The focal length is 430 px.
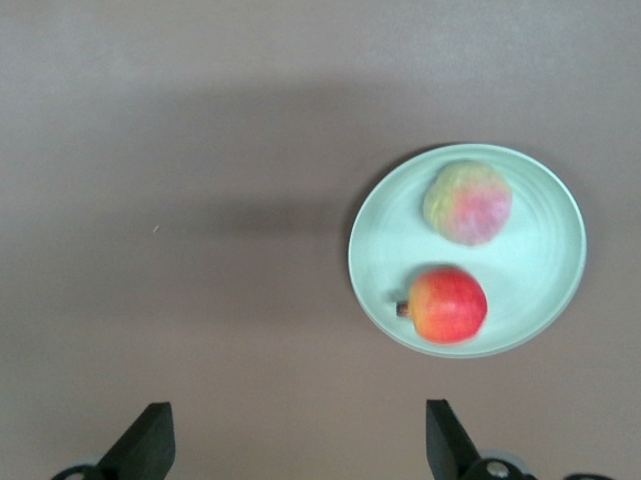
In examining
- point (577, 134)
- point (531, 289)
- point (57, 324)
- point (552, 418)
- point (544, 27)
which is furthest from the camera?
point (57, 324)

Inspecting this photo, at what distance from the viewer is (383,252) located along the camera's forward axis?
44.8cm

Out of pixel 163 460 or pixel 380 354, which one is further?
pixel 380 354

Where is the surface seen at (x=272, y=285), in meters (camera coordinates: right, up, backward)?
(-0.054, -0.052, -0.488)

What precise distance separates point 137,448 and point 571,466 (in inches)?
22.64

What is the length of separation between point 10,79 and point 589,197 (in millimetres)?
594

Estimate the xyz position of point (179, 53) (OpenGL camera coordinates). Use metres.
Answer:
(-0.134, 0.179, -0.415)

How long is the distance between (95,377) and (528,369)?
1.824ft

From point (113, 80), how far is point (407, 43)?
0.954 ft

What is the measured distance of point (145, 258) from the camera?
503 millimetres

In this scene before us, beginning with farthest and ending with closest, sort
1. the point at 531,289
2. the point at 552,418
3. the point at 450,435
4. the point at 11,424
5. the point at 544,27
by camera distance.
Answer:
the point at 11,424 > the point at 552,418 > the point at 531,289 > the point at 544,27 > the point at 450,435

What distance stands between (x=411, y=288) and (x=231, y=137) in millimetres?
236

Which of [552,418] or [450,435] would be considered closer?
[450,435]

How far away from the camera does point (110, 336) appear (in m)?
0.554

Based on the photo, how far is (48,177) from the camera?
1.597 feet

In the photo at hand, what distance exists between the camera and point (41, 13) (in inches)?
16.71

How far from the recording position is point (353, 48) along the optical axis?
0.388m

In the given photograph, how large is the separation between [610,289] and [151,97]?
504 mm

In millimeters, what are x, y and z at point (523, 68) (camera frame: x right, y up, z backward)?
(176, 150, -371)

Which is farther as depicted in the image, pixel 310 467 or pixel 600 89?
pixel 310 467

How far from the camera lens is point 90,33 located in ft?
1.388

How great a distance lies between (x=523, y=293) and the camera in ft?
1.437

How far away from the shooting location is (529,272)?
430 mm
